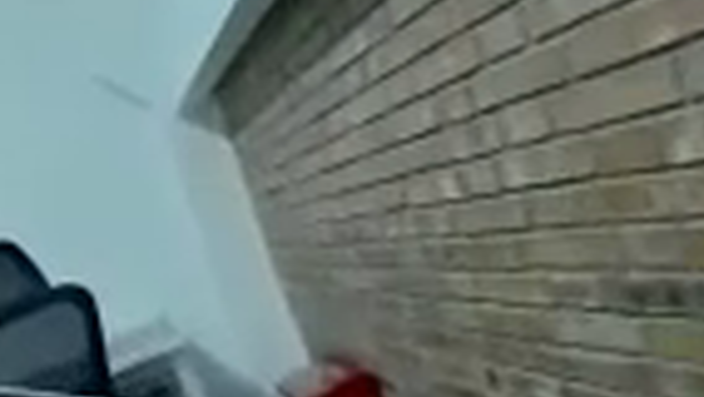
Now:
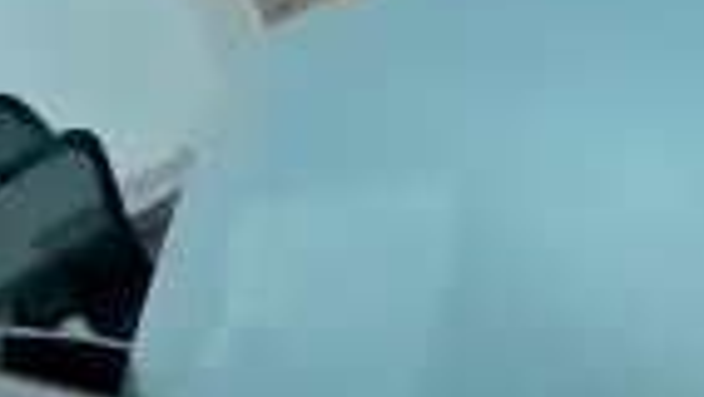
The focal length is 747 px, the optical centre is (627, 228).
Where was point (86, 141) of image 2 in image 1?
[80, 297]
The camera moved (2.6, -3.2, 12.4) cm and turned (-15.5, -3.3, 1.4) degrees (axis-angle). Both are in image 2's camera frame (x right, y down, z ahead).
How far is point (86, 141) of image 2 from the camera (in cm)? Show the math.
Match in image 1: (80, 297)
Lens distortion: too large to triangulate
Estimated depth ≈ 140.2 cm
